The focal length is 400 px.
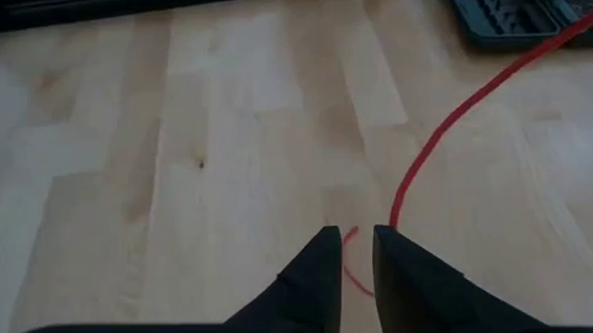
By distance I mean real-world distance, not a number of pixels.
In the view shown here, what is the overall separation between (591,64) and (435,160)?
0.193 m

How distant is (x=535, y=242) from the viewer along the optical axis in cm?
26.1

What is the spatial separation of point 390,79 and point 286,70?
0.099 meters

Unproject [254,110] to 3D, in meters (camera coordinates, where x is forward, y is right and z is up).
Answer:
(0.361, -0.037, 0.050)

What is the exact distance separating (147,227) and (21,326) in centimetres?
9.6

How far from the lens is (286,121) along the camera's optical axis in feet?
1.146

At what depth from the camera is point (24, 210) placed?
31.9cm

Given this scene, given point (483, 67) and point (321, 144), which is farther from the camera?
point (483, 67)

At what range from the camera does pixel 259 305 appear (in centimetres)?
6.3

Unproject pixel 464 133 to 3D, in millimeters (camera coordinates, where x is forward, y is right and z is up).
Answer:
(322, 138, 27)

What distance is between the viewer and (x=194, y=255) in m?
0.282

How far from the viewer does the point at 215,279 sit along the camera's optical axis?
0.270 metres

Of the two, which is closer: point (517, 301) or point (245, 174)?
point (517, 301)

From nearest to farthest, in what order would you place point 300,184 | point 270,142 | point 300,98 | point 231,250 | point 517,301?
point 517,301, point 231,250, point 300,184, point 270,142, point 300,98

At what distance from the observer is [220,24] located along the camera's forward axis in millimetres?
446

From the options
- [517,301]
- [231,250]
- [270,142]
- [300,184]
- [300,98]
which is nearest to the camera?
[517,301]

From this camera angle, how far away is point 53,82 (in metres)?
0.411

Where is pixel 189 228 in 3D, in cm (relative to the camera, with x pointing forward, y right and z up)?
(29.5, -7.8, -4.5)

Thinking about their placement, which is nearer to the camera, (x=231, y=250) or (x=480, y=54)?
(x=231, y=250)

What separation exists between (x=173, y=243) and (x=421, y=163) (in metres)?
0.195

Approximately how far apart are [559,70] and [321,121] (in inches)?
8.90

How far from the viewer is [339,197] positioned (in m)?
0.298
